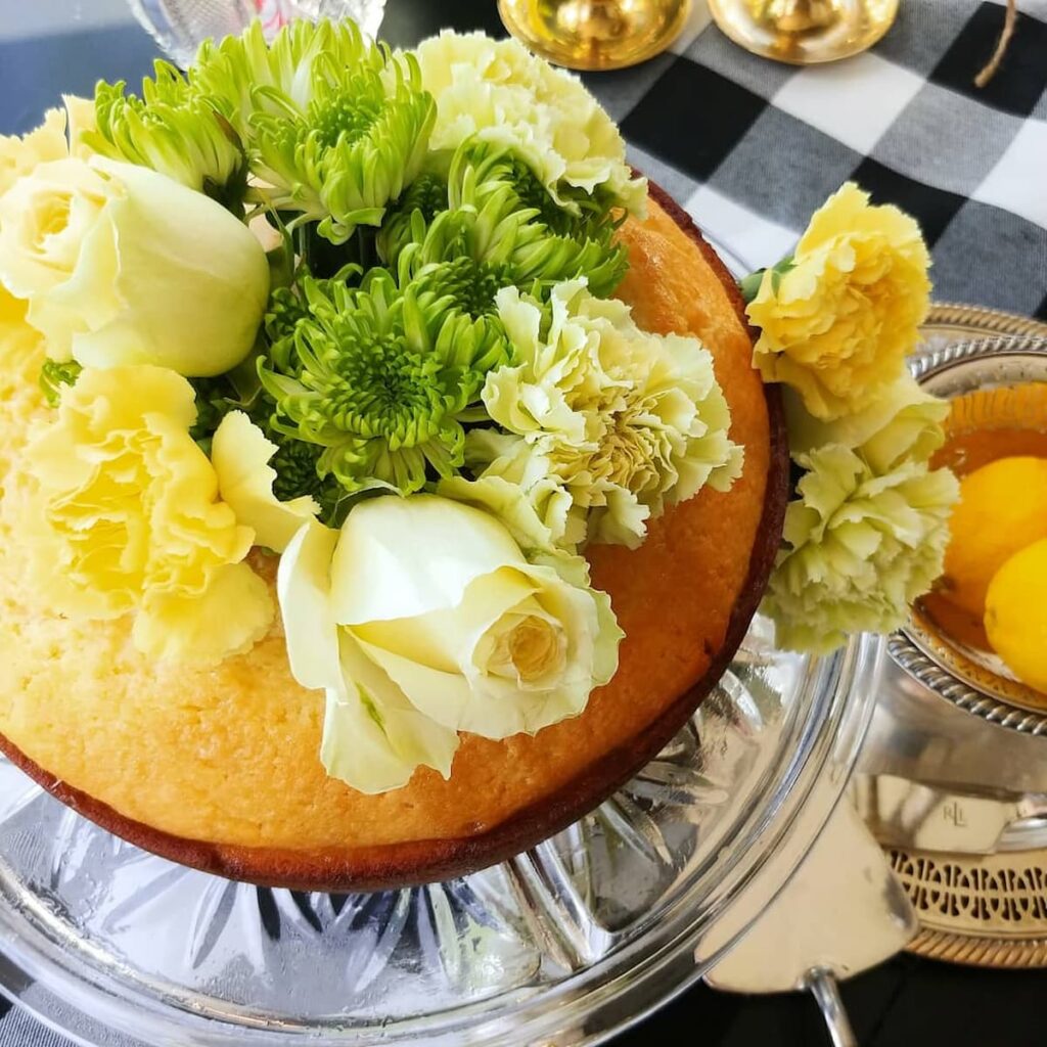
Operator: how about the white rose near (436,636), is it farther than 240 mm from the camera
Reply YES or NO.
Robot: YES.
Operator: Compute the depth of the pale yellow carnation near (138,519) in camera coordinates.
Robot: About 372 mm.
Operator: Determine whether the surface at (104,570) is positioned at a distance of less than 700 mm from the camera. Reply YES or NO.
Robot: YES.
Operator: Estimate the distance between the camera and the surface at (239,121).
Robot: About 405 mm.
